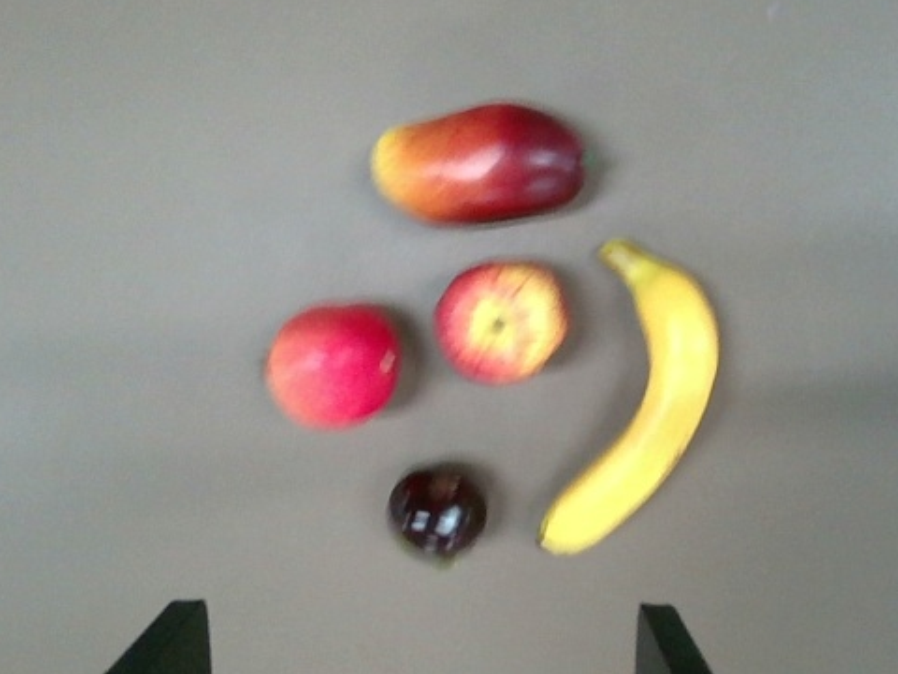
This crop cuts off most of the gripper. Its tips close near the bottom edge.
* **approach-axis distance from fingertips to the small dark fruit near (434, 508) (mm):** 266
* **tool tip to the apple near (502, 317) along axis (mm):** 234
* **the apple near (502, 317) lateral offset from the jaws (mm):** 28 right
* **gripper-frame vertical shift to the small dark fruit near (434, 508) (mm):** 45 down
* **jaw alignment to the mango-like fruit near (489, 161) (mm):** 21 right; 151 up
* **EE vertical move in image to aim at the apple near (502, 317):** up
